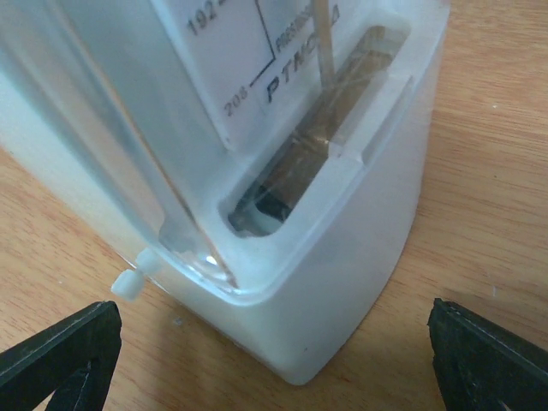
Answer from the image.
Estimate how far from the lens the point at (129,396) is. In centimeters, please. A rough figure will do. About 11 cm.
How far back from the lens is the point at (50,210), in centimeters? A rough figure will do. About 15 cm.
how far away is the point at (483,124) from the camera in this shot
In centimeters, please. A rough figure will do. About 13 cm.
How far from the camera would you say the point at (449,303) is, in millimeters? About 90 mm.
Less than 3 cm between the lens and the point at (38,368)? No.
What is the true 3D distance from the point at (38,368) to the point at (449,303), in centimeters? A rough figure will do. About 10 cm.
